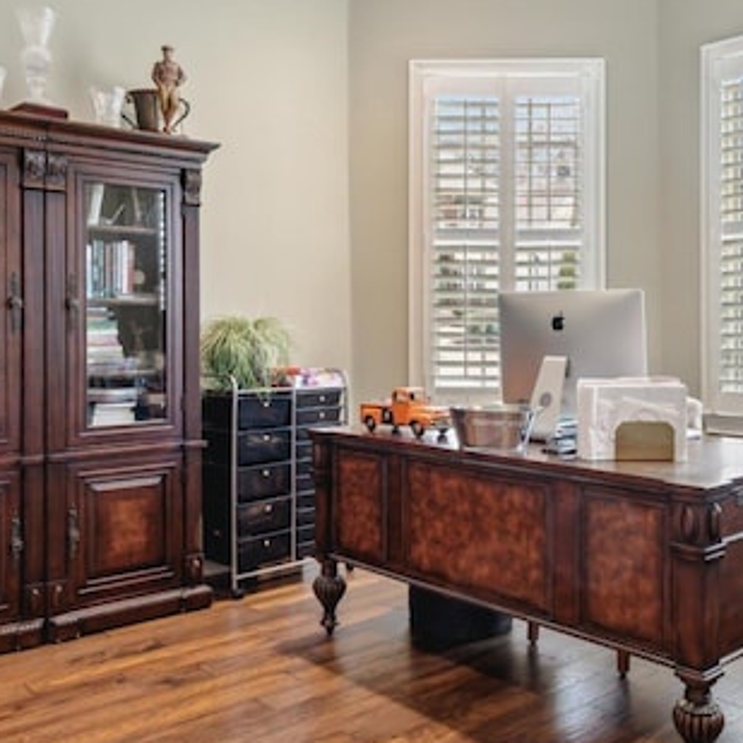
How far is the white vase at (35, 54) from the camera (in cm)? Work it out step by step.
Edge pixels: (36, 7), (36, 103)
Physical size ≈ 38.9 cm
Size in the image = 103 - 7 = 96 px
Focal length ≈ 900 px
Distance from the camera = focal length × physical size / size in the image = 900 × 38.9 / 96 = 364.7 cm
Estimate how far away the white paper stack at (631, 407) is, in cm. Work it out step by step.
Edge pixels: (576, 418), (687, 418)
Physical size ≈ 33.4 cm
Size in the image = 687 - 576 = 111 px
Distance from the camera = focal length × physical size / size in the image = 900 × 33.4 / 111 = 270.8 cm
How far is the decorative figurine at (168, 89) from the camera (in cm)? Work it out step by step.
Edge pixels: (163, 46), (178, 132)
Physical size ≈ 38.9 cm
Size in the image = √((178 - 163)² + (132 - 46)²) = 87 px
Distance from the camera = focal length × physical size / size in the image = 900 × 38.9 / 87 = 402.4 cm
